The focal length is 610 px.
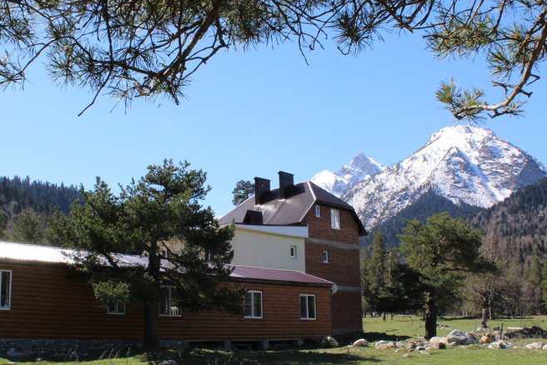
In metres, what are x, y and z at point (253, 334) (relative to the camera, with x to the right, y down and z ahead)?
(-0.96, 7.18, 28.19)

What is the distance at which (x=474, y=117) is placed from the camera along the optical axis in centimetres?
503

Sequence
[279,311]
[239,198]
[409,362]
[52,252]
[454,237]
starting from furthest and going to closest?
[239,198], [454,237], [279,311], [52,252], [409,362]

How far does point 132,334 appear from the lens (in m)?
24.2

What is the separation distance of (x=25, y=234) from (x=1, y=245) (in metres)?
43.0

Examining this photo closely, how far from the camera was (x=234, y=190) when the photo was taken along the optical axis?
2282 inches

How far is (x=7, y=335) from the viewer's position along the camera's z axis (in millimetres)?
20210

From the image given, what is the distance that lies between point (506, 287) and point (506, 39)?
188 ft

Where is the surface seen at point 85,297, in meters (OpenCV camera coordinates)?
(-7.18, 4.38, 22.84)

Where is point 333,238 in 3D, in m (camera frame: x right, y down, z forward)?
(4.06, 3.86, 41.24)

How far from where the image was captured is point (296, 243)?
3866 centimetres

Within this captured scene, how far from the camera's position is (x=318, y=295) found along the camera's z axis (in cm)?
3237

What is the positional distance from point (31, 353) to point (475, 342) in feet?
59.9

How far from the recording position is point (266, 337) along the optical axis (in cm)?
2873

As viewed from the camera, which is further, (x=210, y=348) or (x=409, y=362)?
(x=210, y=348)

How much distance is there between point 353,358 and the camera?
22.0 metres

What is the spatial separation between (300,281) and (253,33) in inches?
1042

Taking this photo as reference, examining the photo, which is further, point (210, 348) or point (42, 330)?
point (210, 348)

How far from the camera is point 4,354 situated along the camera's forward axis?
1985 cm

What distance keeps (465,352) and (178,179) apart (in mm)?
12742

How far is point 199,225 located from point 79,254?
4.43 metres

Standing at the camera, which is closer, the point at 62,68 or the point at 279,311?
the point at 62,68

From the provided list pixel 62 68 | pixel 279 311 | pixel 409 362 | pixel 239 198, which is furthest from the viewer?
pixel 239 198
